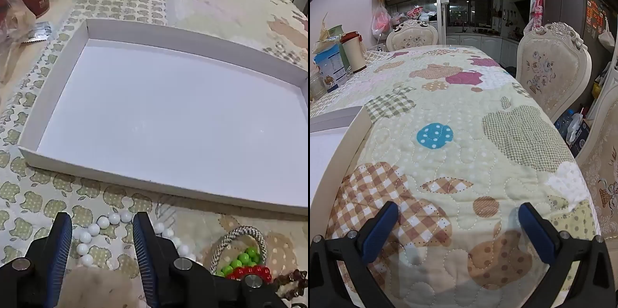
please estimate depth for the spot at pixel column 242, row 99
=> 27.5 centimetres
i need the depth for the spot at pixel column 96, row 15
=> 33.8 centimetres
Between the spot at pixel column 51, row 142 and the spot at pixel column 245, row 20, what's the distance?
=> 43.6 centimetres
What distance separates the spot at pixel column 245, row 20 from the camera?
=> 40.6 centimetres
How far does the spot at pixel column 150, row 212 lie from the point of view of this shot?
=> 19.6 centimetres
nearer the camera? the spot at pixel column 97, row 295 or the spot at pixel column 51, row 142
=> the spot at pixel column 97, row 295
